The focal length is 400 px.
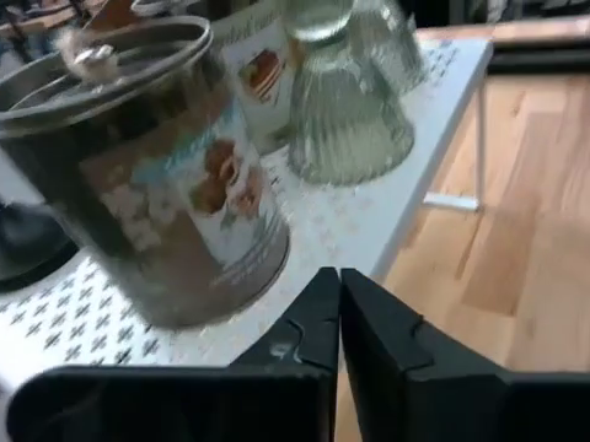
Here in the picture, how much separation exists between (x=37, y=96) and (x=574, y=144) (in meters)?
0.49

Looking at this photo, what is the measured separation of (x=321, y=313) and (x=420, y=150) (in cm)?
15.6

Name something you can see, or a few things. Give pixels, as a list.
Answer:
- tin (151, 184)

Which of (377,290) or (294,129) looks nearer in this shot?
(377,290)

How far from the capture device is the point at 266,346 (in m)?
0.07

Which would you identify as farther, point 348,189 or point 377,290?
point 348,189

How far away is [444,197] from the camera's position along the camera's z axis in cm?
42.1

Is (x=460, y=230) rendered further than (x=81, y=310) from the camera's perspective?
Yes

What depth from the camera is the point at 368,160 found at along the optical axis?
7.73 inches

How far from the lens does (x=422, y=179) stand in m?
0.20

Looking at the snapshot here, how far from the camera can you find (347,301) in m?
0.09

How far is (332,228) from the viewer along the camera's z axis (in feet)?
0.61

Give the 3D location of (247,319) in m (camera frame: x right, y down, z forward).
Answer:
(-0.019, 0.041, 0.164)

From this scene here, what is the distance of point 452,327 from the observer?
0.30 m

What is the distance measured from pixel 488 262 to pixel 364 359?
30.6cm

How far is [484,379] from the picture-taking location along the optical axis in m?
0.04

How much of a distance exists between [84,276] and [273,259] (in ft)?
0.34

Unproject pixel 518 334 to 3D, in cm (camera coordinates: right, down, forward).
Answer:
(16.5, 8.4, 28.8)
